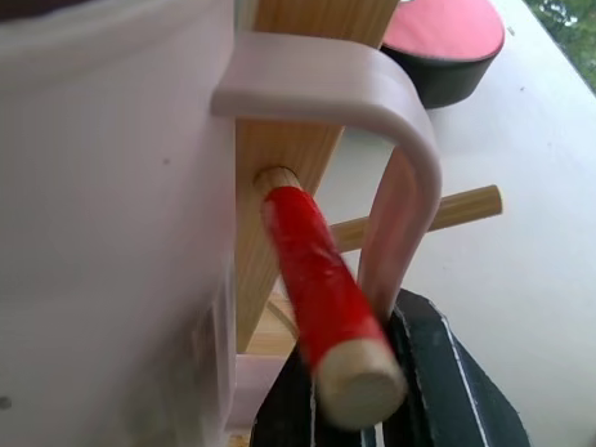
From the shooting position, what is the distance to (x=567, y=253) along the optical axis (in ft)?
1.106

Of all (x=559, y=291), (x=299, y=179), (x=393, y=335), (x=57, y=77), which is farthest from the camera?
(x=559, y=291)

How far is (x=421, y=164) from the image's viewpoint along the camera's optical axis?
6.7 cm

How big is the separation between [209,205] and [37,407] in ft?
0.120

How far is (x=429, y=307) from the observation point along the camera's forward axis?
3.04 inches

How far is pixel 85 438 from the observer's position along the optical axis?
3.08 inches

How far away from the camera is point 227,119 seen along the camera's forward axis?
0.066 m

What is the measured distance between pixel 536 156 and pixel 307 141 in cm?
34.9

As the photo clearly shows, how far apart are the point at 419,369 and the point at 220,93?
0.044 metres

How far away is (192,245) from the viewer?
70 millimetres

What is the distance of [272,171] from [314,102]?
46 mm

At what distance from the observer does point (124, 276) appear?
0.064m

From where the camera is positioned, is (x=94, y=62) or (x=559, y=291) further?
(x=559, y=291)

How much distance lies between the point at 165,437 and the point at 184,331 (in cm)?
2.8

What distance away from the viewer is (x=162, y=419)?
8.9 centimetres

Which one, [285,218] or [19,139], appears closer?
[19,139]

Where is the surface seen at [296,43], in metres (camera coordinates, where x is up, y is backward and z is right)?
(0.024, -0.070, 0.000)

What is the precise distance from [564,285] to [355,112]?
30.8 cm

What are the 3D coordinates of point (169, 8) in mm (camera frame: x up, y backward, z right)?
(22, -53, -13)

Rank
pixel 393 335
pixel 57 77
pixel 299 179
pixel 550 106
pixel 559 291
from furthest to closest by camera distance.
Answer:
1. pixel 550 106
2. pixel 559 291
3. pixel 299 179
4. pixel 393 335
5. pixel 57 77

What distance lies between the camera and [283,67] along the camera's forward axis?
6.5 cm

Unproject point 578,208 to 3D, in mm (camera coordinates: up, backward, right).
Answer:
(12, -370, 209)
